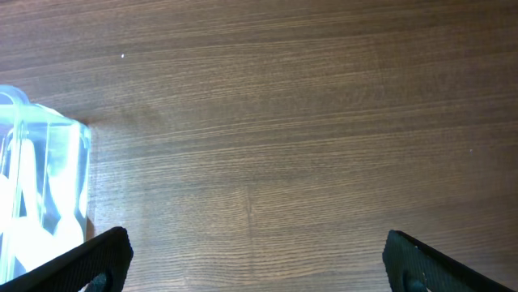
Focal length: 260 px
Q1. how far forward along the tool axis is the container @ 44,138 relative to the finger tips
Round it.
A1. 0.21 meters ahead.

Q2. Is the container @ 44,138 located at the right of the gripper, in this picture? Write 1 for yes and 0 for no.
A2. 0

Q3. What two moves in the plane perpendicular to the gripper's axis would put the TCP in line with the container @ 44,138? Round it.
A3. It's 0.25 meters left and 0.05 meters down in the gripper's frame.

